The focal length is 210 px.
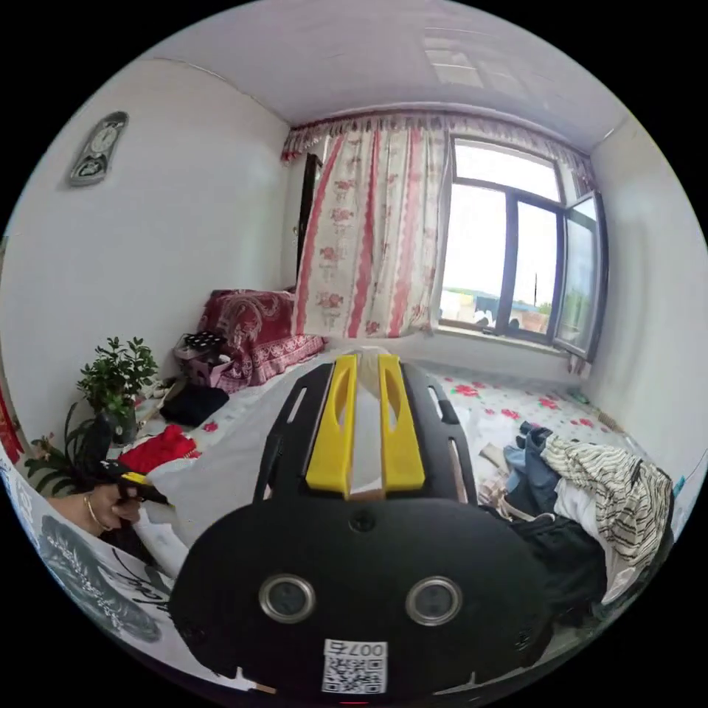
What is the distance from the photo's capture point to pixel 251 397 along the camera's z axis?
1322 millimetres

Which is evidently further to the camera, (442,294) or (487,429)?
(442,294)

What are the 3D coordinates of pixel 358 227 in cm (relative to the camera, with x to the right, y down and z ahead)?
(2.2, -105.2, 144.2)

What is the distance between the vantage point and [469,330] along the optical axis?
212.7cm

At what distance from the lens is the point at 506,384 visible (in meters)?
1.80

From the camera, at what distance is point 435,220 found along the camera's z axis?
158.9 centimetres

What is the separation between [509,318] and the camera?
1.90 m

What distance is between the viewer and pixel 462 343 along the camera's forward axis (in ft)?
6.67

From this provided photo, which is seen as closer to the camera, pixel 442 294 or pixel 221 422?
pixel 221 422

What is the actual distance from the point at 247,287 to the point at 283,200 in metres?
1.32

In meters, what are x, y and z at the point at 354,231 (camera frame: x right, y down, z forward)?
(-0.008, -1.021, 1.450)

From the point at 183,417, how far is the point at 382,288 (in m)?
1.64

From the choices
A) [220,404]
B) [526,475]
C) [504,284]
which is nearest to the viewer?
[526,475]

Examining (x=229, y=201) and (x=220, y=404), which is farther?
(x=229, y=201)

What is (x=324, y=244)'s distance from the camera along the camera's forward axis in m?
1.49

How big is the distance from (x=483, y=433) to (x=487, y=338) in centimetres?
123.1

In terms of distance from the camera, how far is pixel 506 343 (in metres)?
1.85

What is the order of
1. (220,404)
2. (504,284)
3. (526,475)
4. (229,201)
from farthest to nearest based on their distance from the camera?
(504,284) > (229,201) > (220,404) > (526,475)

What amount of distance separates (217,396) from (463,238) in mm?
2639

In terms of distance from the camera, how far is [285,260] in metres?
2.44

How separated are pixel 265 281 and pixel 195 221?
110.9 centimetres

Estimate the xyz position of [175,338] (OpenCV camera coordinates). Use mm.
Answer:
(-1479, -179, 1313)

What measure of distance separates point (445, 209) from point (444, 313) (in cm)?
112.3
